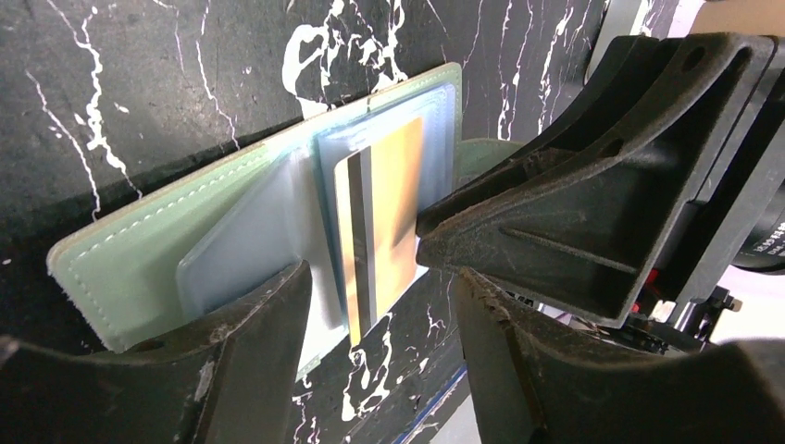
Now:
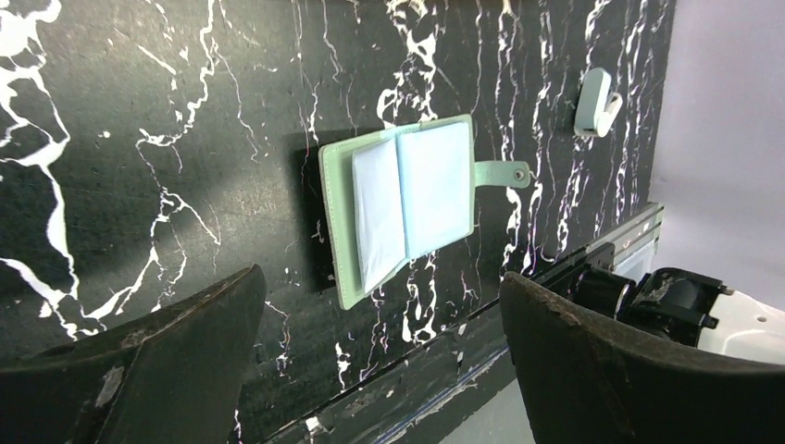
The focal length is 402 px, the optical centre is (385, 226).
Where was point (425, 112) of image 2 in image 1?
[386, 71]
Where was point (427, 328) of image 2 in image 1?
[377, 392]
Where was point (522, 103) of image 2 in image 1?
[534, 44]
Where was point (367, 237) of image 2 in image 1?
hidden
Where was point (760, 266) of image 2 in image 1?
hidden
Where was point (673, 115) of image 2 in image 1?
hidden
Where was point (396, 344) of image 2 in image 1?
[332, 432]
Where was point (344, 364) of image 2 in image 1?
out of view
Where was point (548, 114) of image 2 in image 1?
[562, 59]
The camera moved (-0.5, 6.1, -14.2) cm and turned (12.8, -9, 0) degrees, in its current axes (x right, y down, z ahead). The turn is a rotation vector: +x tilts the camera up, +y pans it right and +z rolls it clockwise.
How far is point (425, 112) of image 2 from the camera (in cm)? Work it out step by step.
Same point in image 1: (386, 71)
Lens distortion: small
With the camera's turn undone = (386, 71) rotated by (-12.8, 9, 0) degrees = (448, 166)
Shift in y = 166 − 112 = 54 px
Pixels from centre = 166 − 226 = -60 px
Depth = (focal length × move down − pixels from centre × move ahead) / shift = (402 × 6.1 − (-60) × (-14.2)) / 54 = (2452.2 − 852) / 54 = 1600.2 / 54 = 29.6 cm
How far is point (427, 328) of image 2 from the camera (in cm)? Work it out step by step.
Same point in image 1: (377, 392)
Lens distortion: small
With the camera's turn undone = (377, 392) rotated by (-12.8, 9, 0) degrees = (444, 513)
Shift in y = 513 − 328 = 185 px
Pixels from centre = 513 − 226 = 287 px
Depth = (focal length × move down − pixels from centre × move ahead) / shift = (402 × 6.1 − 287 × (-14.2)) / 185 = (2452.2 − (-4075.4)) / 185 = 6527.6 / 185 = 35.3 cm
